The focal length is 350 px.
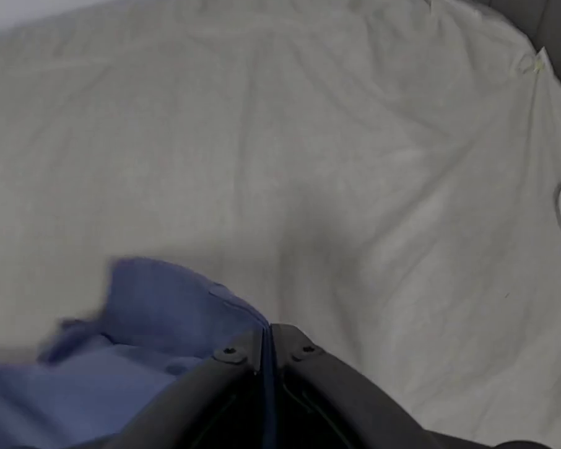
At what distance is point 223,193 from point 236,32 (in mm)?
353

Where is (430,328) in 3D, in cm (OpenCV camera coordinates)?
(12.9, 9.3, 28.2)

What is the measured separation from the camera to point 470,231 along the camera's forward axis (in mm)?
323

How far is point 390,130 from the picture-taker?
0.40 m

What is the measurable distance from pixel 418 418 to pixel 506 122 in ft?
1.23

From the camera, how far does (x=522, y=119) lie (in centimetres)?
39.2

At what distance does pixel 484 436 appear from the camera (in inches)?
8.95

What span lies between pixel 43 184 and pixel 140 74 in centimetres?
23.7

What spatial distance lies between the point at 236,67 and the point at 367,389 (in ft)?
1.64

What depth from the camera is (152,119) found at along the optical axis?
1.408 ft

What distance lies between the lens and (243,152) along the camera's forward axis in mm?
391

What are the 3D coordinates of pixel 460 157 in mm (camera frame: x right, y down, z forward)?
(208, -72, 367)

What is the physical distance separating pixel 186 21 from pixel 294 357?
68.7 cm

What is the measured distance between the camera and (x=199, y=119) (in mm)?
424

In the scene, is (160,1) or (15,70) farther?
(160,1)

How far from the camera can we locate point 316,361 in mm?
86

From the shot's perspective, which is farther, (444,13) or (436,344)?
(444,13)

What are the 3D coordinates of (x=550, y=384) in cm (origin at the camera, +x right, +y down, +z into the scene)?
(24.1, 15.4, 23.9)

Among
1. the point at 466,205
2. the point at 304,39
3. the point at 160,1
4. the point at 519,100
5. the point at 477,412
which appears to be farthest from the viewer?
the point at 160,1

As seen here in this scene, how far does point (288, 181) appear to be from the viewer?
367 mm

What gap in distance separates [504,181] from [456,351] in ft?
0.66

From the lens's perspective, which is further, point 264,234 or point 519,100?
point 519,100

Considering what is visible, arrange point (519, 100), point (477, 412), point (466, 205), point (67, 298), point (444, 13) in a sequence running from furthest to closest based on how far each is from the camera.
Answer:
point (444, 13) > point (519, 100) > point (466, 205) > point (67, 298) > point (477, 412)
